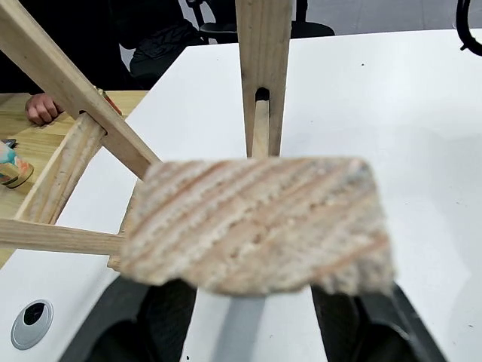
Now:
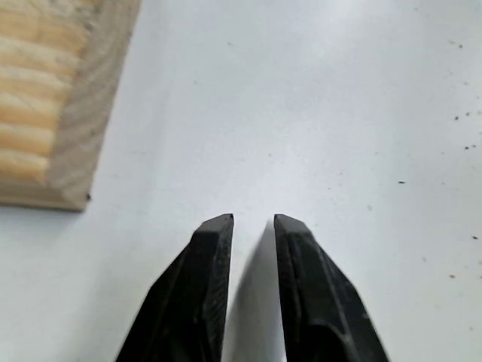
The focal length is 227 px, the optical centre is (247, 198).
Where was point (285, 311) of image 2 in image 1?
on the gripper
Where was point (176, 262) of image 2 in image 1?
on the gripper
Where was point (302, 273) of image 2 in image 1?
on the gripper
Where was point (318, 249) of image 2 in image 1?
on the gripper
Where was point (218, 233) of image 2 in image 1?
on the gripper
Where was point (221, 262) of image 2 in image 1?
on the gripper
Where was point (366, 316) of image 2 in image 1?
on the gripper
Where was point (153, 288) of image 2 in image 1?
on the gripper
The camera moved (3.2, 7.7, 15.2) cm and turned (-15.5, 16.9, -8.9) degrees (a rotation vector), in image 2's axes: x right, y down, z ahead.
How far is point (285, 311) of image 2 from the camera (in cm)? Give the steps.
Match in image 1: it moves with the camera, so can't triangulate
Depth by eye ≈ 7.3 cm
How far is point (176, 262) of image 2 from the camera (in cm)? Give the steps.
Match in image 1: it moves with the camera, so can't triangulate
Depth by eye ≈ 6.7 cm
